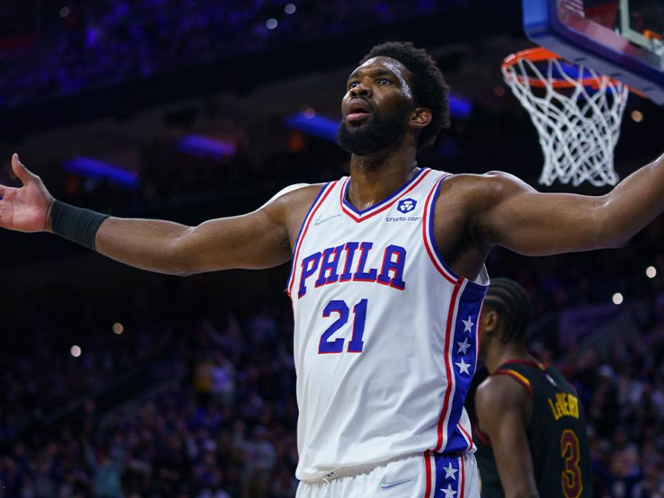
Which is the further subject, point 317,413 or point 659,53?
point 659,53

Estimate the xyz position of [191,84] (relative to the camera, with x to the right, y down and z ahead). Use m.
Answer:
(-2.49, -2.91, 19.53)

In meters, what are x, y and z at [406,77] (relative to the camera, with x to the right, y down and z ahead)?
(0.23, -0.52, 3.32)

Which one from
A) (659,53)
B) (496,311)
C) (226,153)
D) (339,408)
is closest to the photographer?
(339,408)

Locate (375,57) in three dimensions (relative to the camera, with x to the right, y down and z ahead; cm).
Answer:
(13, -59, 339)

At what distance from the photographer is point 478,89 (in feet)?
70.0

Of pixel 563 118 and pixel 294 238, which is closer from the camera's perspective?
pixel 294 238

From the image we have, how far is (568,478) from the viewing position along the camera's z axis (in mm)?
4266

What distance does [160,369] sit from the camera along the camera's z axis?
1909 centimetres

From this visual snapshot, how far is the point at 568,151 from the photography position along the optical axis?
6.53 m

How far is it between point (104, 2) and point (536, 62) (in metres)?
17.0

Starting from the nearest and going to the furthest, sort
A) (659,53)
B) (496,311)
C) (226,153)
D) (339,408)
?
(339,408), (496,311), (659,53), (226,153)

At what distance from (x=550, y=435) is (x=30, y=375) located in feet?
56.7

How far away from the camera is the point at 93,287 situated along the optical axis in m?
25.0

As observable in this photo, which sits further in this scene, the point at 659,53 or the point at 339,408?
the point at 659,53

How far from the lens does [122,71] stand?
20.3 meters

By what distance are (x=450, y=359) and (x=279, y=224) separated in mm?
767

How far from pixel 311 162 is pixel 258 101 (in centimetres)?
280

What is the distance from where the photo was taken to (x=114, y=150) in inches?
981

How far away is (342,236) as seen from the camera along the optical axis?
3.12m

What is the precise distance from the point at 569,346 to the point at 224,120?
35.7ft

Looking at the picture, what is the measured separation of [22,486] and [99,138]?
1085 centimetres

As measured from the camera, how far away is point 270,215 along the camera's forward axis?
3463 millimetres
